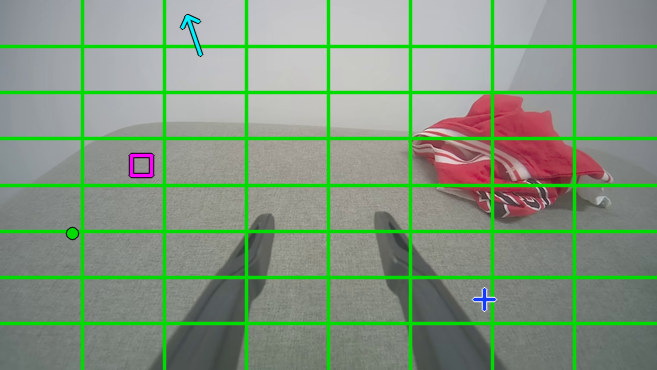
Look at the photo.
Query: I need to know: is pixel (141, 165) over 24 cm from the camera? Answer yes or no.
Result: Yes
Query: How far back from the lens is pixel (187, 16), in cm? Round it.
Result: About 51 cm
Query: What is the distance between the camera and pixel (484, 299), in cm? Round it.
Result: About 20 cm
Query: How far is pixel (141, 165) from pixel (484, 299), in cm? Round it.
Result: About 41 cm
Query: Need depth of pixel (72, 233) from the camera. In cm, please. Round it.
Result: About 23 cm
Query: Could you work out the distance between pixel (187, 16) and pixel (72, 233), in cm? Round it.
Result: About 48 cm
